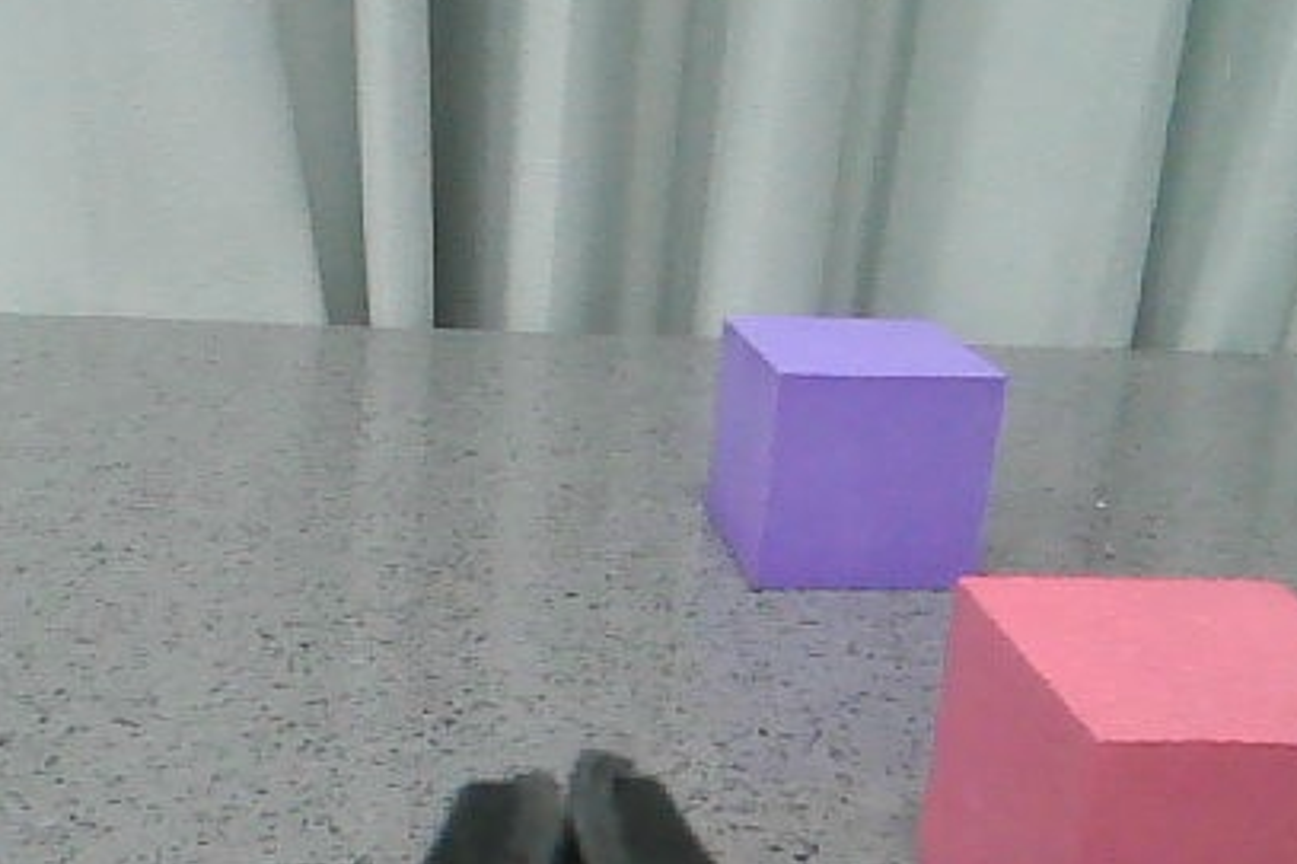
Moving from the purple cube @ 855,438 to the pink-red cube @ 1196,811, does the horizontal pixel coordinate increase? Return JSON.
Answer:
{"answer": "yes"}
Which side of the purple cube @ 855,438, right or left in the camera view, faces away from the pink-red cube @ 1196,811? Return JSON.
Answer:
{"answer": "left"}
